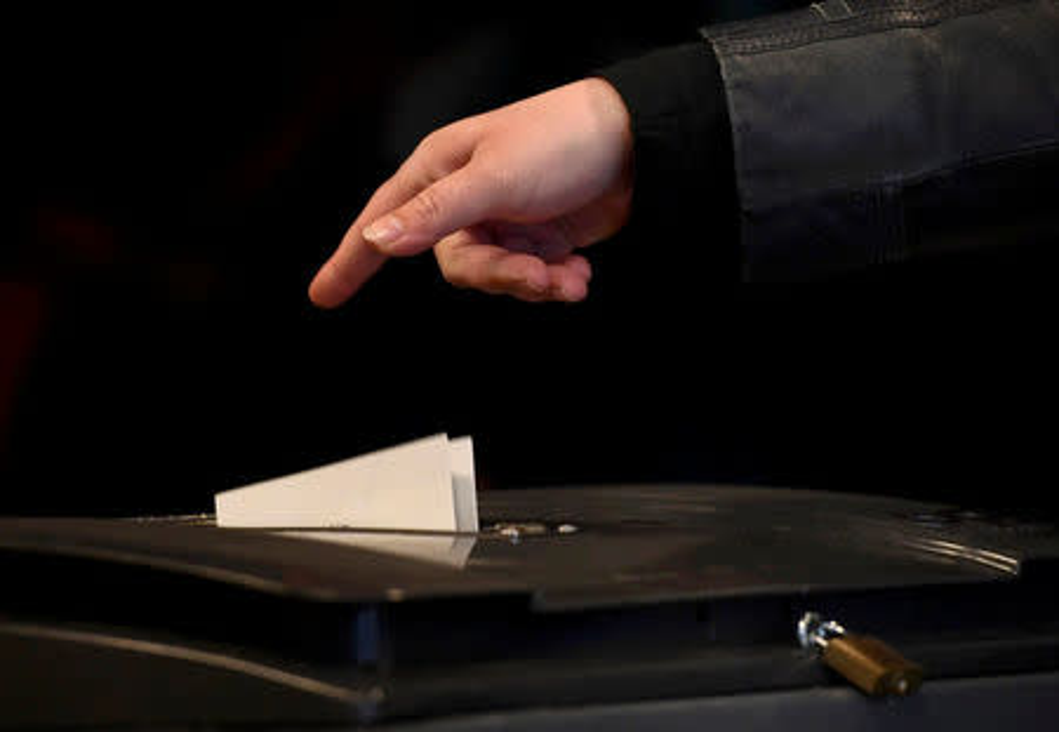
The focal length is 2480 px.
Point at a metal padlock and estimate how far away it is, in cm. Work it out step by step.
Pixel: (860, 657)
Endpoints: (798, 624), (916, 688)
Size in the image = √((916 − 798)² + (688 − 624)²) = 134 px
True size ≈ 5.5 cm
Depth = focal length × true size ÷ size in the image = 2480 × 5.5 ÷ 134 = 101.8 cm
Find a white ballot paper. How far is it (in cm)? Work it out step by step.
Pixel: (368, 493)
Endpoints: (217, 509), (474, 481)
Size in the image = √((474 − 217)² + (509 − 481)²) = 259 px
True size ≈ 12.5 cm
Depth = focal length × true size ÷ size in the image = 2480 × 12.5 ÷ 259 = 119.7 cm
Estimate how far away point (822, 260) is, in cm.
134.3
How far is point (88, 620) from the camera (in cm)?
105.3
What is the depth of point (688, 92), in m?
1.352
